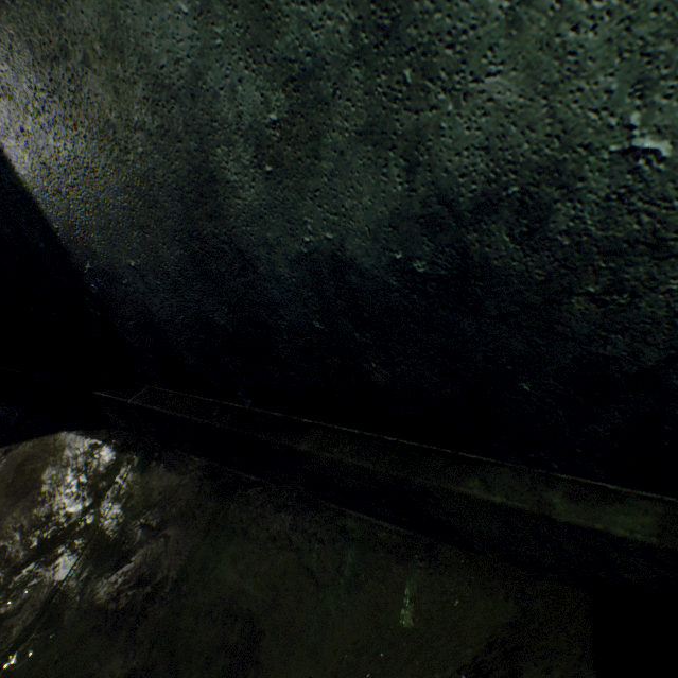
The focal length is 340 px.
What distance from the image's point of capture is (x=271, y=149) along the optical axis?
0.66 meters

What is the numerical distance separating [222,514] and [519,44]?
1.38 m

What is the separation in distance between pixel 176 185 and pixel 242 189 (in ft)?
0.67

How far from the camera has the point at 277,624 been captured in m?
0.93

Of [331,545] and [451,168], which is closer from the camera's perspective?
[451,168]

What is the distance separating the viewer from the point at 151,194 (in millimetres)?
878

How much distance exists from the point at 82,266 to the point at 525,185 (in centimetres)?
142

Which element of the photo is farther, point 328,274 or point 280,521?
point 280,521

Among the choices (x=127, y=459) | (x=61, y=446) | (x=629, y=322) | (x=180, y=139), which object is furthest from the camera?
(x=61, y=446)

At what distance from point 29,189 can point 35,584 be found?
1478 mm

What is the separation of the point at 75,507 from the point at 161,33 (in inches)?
69.4

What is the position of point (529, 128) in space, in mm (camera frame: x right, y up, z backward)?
(265, 292, -471)

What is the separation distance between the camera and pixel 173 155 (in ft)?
2.55

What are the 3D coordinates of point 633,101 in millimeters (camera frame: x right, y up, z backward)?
(360, 290, -414)

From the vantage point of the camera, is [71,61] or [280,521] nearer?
[71,61]

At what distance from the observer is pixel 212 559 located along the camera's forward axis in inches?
43.5

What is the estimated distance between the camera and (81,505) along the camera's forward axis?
1477mm

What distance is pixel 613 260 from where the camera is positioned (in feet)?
1.66

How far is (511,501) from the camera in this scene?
73cm

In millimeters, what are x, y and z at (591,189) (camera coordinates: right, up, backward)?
(353, 210, -475)

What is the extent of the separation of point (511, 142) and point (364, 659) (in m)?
1.11

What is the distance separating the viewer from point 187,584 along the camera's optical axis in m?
1.10

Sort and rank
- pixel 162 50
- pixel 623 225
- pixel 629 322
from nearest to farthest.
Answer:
pixel 623 225
pixel 629 322
pixel 162 50
